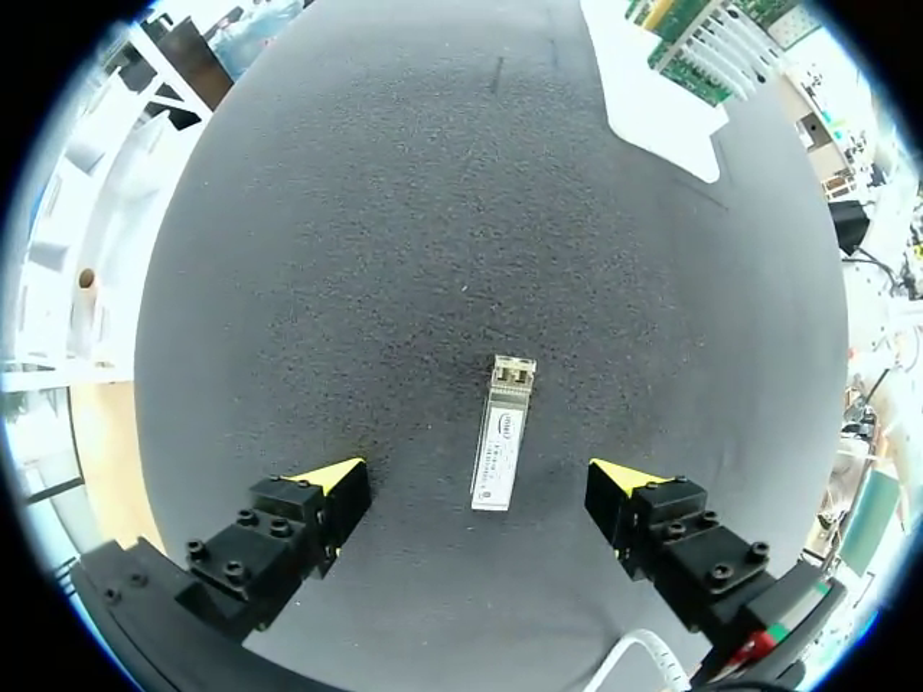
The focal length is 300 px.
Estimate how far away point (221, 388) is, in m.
0.094
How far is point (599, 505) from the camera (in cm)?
9.1
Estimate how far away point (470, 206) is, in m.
0.107
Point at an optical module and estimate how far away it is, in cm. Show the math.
Position in the image: (504, 434)
Edges: (481, 431), (523, 438)
Size in the image = √((523 − 481)² + (438 − 431)²) = 43 px
True size ≈ 1.5 cm
Distance from the camera = focal length × true size / size in the image = 300 × 1.5 / 43 = 10.5 cm
